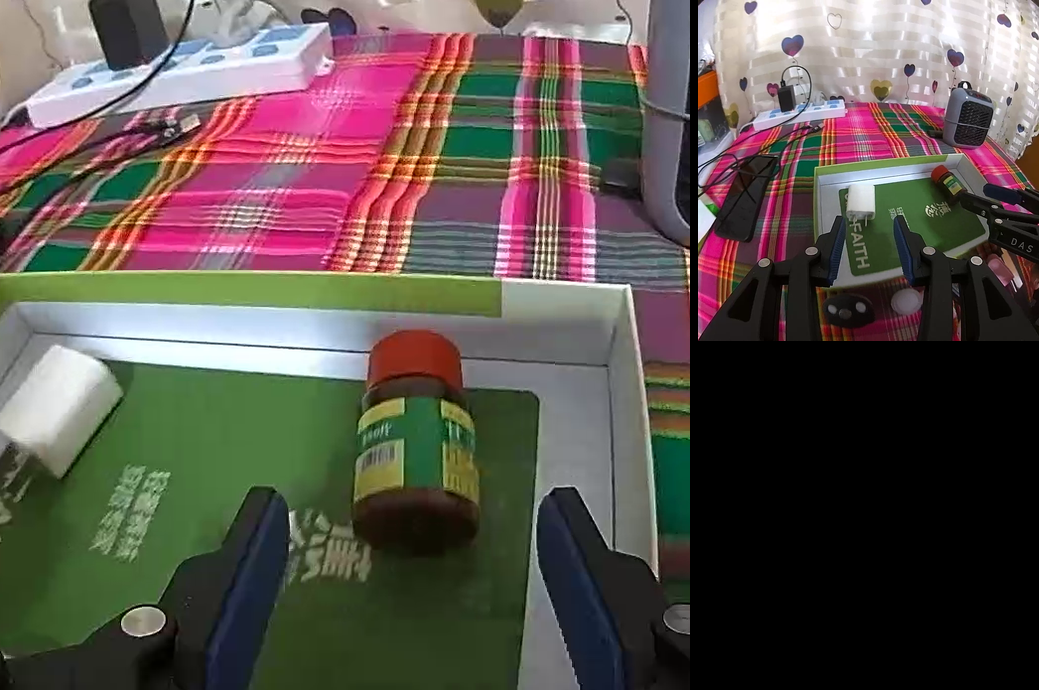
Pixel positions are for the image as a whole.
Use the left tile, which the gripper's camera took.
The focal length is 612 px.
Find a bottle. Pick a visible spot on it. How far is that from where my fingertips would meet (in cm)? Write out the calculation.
Where the fingertips would meet: at (413, 516), depth ≈ 12.9 cm
Bottle: at (418, 443), depth ≈ 14.2 cm
Ahead = object depth - fingertip depth = 14.2 - 12.9 = 1.3 cm
Right of the fingertips ≈ 0.1 cm
Down from the fingertips ≈ -1.4 cm
Total distance = √(ahead² + right² + down²) = √(1.3² + 0.1² + (-1.4)²) = 1.9 cm
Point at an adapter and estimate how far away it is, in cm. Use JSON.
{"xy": [57, 410], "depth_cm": 17.6}
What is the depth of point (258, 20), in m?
0.414
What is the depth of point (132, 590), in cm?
15.2
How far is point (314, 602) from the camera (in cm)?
14.8
